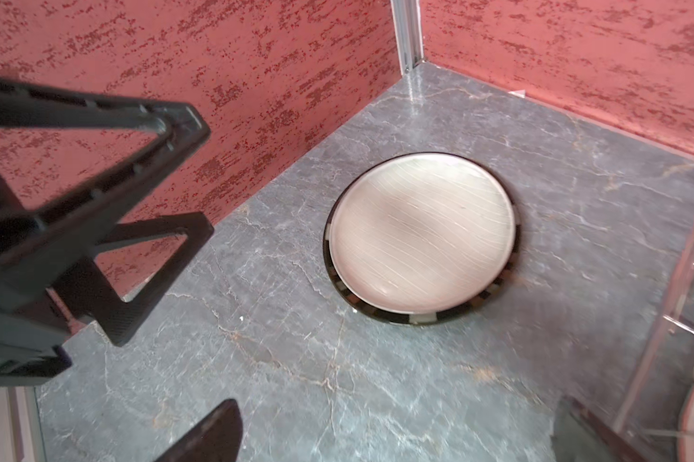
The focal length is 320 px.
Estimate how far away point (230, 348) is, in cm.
35.2
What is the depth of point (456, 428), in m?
0.274
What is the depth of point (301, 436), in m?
0.291
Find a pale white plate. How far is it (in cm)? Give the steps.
Location: (421, 238)
Endpoints: (329, 233), (514, 233)
Size in the image = 514 - 329 = 185 px
True size ≈ 20.2 cm
Depth = focal length * true size / size in the image = 320 * 20.2 / 185 = 34.9 cm
